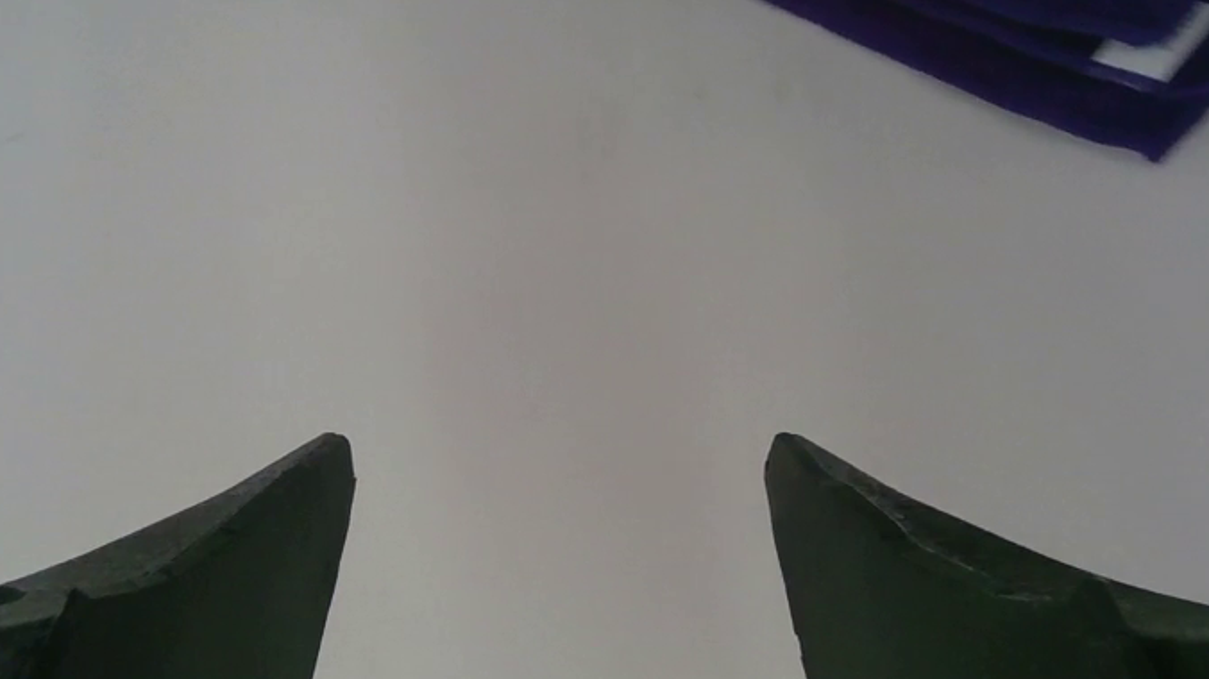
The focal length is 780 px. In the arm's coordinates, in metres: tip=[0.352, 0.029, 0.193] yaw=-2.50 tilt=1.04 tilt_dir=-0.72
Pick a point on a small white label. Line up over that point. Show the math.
Small white label: at (1154, 61)
Going straight down, the gripper lands at: (693, 449)
Error right in the image ≈ 0.177 m
Error up in the image ≈ 0.143 m
Image right, in the arm's axes = (cos(yaw), sin(yaw)) = (cos(-2.50), sin(-2.50)) = (-0.801, -0.598)
Image up, in the arm's axes = (-sin(yaw), cos(yaw)) = (0.598, -0.801)
Move = error right × image right + error up × image up = 0.177 × (-0.801, -0.598) + 0.143 × (0.598, -0.801) = (-0.056, -0.220) m
New position = tip + move = (0.352, 0.029) + (-0.056, -0.220) = (0.296, -0.191) m
Distance to move = √((-0.056)² + (-0.220)²) = 0.227 m
Lined up before the move (within 0.02 m)? 0.227 ≥ 0.02, so no
